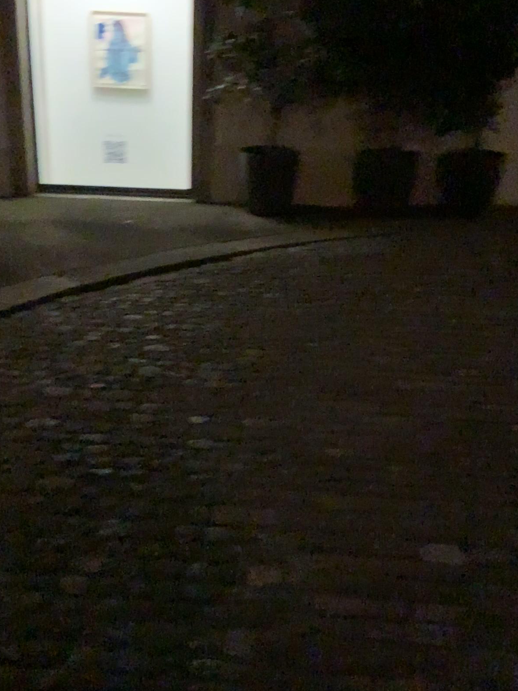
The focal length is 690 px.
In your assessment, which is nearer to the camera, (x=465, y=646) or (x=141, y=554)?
(x=465, y=646)

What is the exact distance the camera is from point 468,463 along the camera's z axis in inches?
97.8

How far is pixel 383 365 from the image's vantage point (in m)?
3.27

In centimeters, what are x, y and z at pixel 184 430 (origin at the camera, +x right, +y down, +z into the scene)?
(-29, 33, 269)

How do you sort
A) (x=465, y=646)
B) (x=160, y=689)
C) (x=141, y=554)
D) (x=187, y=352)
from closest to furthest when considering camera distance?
(x=160, y=689)
(x=465, y=646)
(x=141, y=554)
(x=187, y=352)

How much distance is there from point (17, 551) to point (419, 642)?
1152mm

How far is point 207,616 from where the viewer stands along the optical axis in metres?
1.80

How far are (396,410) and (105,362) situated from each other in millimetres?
1369

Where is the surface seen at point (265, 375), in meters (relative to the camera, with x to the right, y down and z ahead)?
(0.03, 0.13, 3.16)

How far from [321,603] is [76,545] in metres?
0.74

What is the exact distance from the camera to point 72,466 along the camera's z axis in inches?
96.3

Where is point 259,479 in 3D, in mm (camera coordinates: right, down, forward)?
(1, 459, 2383)

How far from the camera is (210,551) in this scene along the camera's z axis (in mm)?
2034

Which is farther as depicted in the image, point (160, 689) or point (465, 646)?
point (465, 646)

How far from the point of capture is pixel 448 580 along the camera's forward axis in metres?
1.92

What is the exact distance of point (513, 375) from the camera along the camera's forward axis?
3.17 metres

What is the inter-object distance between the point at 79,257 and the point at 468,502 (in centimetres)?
347

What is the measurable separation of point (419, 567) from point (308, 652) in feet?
1.48

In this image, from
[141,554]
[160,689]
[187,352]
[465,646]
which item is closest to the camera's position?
[160,689]

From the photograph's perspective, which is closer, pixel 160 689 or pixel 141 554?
pixel 160 689

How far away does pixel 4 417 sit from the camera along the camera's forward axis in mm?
2766

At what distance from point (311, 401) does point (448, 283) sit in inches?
77.8

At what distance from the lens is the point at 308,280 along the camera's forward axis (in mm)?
4556
